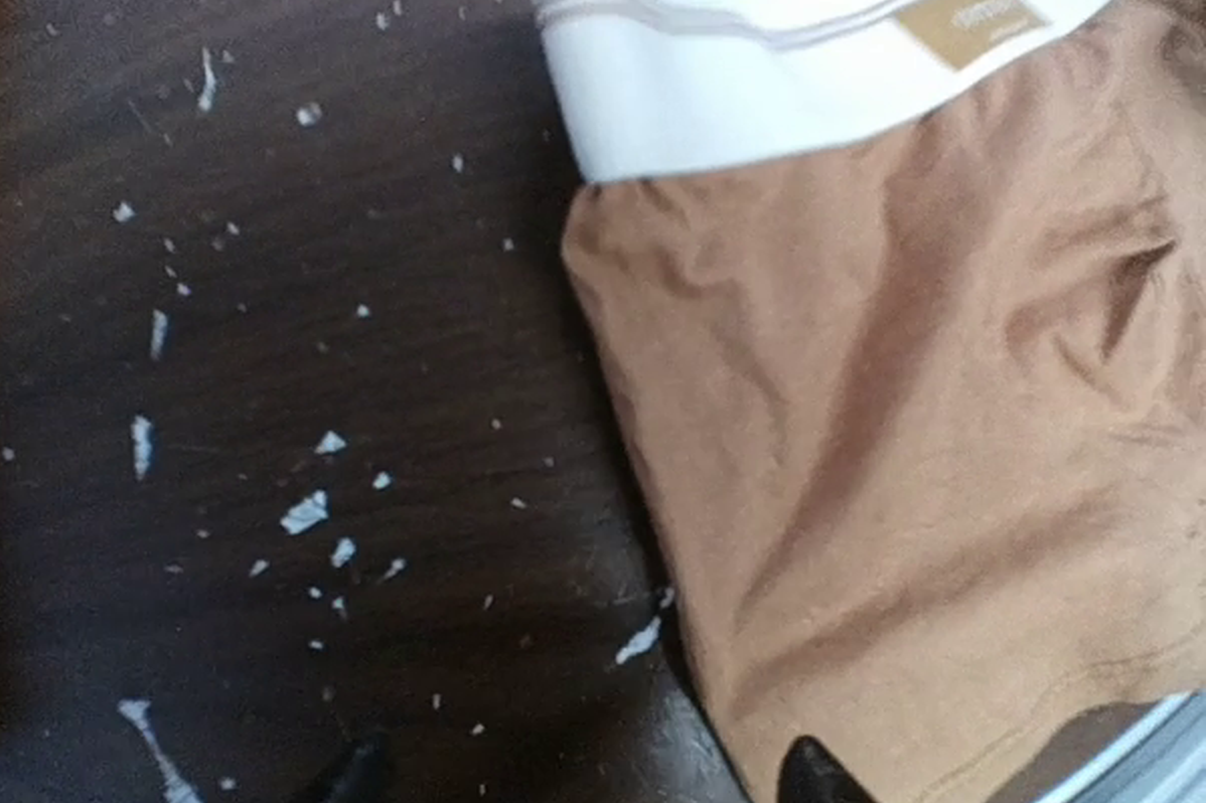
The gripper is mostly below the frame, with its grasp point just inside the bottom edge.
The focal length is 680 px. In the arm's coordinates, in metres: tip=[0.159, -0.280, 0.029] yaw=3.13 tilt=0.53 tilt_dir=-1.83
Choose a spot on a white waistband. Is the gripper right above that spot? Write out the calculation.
White waistband: pixel (792, 59)
Going straight down, the gripper lands at: (566, 711)
Error right in the image ≈ 0.049 m
Error up in the image ≈ 0.137 m
Image right, in the arm's axes = (cos(yaw), sin(yaw)) = (cos(3.13), sin(3.13)) = (-1.000, 0.012)
Image up, in the arm's axes = (-sin(yaw), cos(yaw)) = (-0.012, -1.000)
Move = error right * image right + error up * image up = 0.049 * (-1.000, 0.012) + 0.137 * (-0.012, -1.000) = (-0.051, -0.136) m
Target = tip + move = (0.159, -0.280) + (-0.051, -0.136) = (0.108, -0.416) m
Length of the move = sqrt((-0.051)^2 + (-0.136)^2) = 0.145 m
Lined up (within 0.02 m)? 0.145 >= 0.02, so no
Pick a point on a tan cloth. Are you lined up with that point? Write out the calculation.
Tan cloth: pixel (905, 357)
Going straight down, the gripper lands at: (566, 711)
Error right in the image ≈ 0.070 m
Error up in the image ≈ 0.070 m
Image right, in the arm's axes = (cos(yaw), sin(yaw)) = (cos(3.13), sin(3.13)) = (-1.000, 0.012)
Image up, in the arm's axes = (-sin(yaw), cos(yaw)) = (-0.012, -1.000)
Move = error right * image right + error up * image up = 0.070 * (-1.000, 0.012) + 0.070 * (-0.012, -1.000) = (-0.071, -0.069) m
Target = tip + move = (0.159, -0.280) + (-0.071, -0.069) = (0.088, -0.349) m
Length of the move = sqrt((-0.071)^2 + (-0.069)^2) = 0.099 m
Lined up (within 0.02 m)? 0.099 >= 0.02, so no
